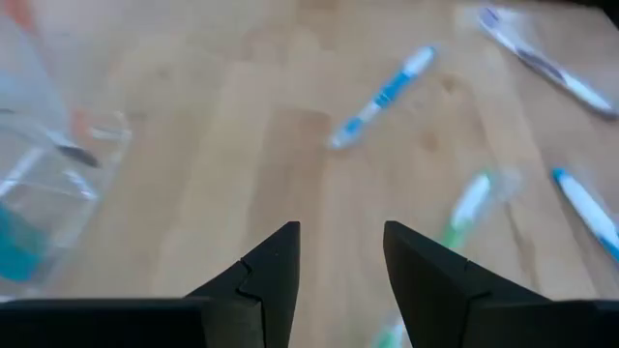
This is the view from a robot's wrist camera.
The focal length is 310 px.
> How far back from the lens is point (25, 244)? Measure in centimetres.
roughly 17 centimetres
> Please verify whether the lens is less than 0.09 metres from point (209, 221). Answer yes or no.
no
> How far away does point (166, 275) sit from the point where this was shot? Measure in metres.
roughly 0.18 metres
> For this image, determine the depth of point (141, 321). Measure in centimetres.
roughly 4 centimetres
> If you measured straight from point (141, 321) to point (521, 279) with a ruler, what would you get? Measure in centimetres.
roughly 23 centimetres
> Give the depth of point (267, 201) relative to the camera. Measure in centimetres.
roughly 21 centimetres
